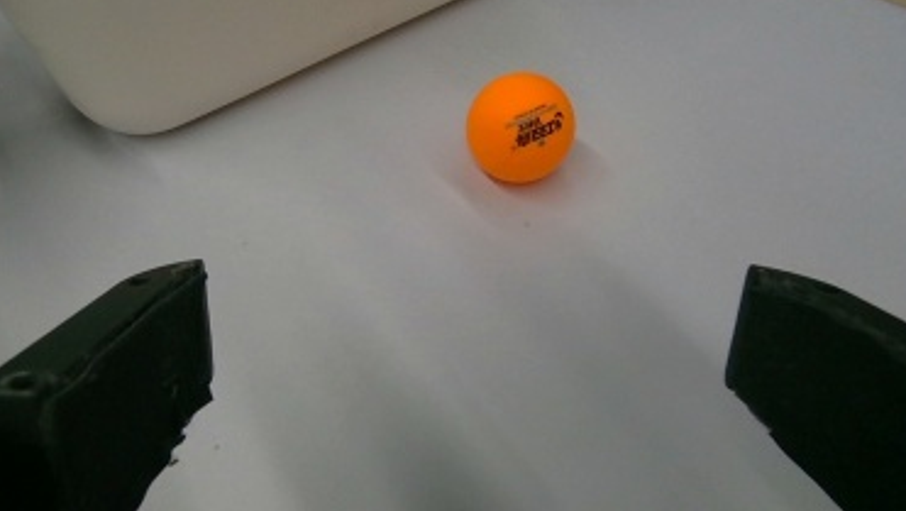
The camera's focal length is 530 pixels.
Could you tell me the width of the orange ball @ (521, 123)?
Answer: Somewhere near 38 millimetres.
